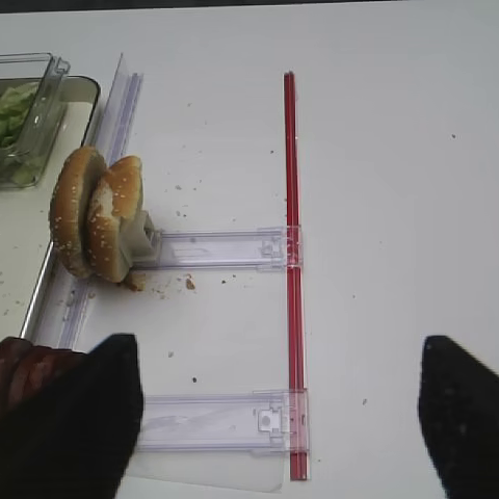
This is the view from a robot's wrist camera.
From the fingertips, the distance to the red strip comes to 23.7 cm.
